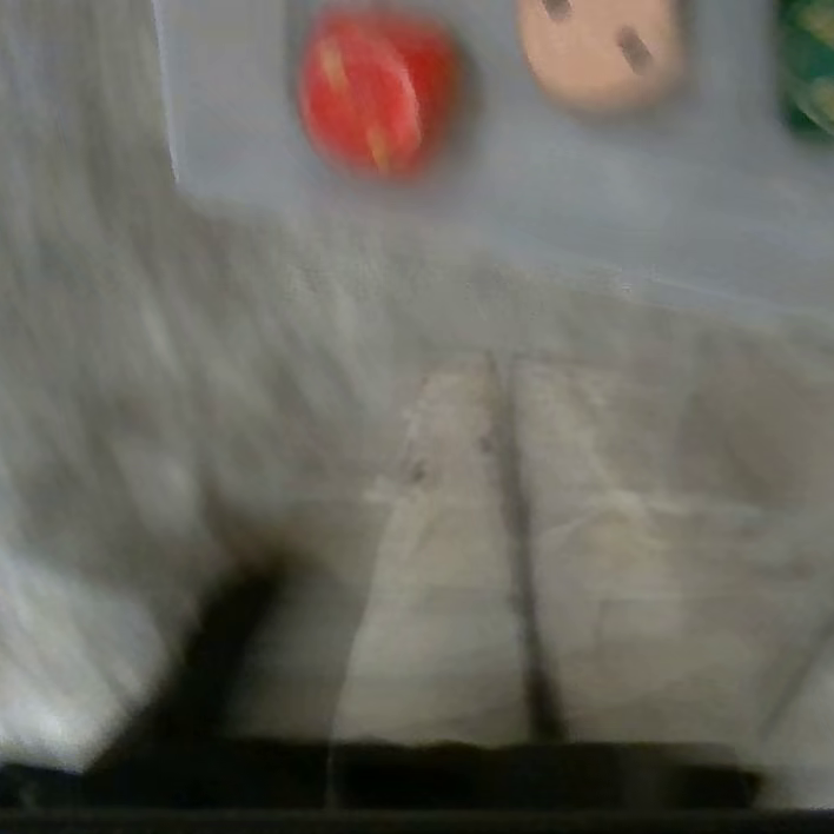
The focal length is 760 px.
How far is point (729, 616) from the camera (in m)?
0.42
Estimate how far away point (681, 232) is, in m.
0.31
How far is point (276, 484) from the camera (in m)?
0.47
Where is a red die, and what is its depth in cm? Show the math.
Position in the image: (378, 84)
Endpoints: (301, 71), (451, 108)
Span in pixels = sqrt((451 - 301)^2 + (108 - 71)^2) = 154 px
Real span: about 5.5 cm
Distance = focal length * real span / span in pixels = 760 * 5.5 / 154 = 27.1 cm
